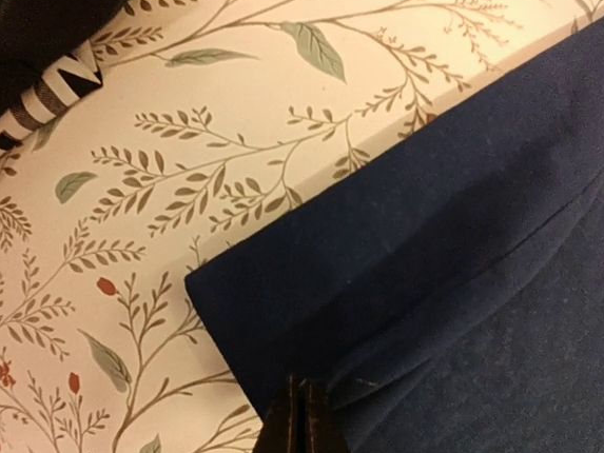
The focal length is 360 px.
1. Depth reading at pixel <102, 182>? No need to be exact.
about 0.14 metres
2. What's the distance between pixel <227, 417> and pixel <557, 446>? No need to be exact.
about 0.16 metres
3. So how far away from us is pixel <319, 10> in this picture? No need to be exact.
about 0.15 metres
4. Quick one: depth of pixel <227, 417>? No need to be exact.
about 0.13 metres
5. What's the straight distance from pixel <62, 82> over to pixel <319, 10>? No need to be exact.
about 0.12 metres
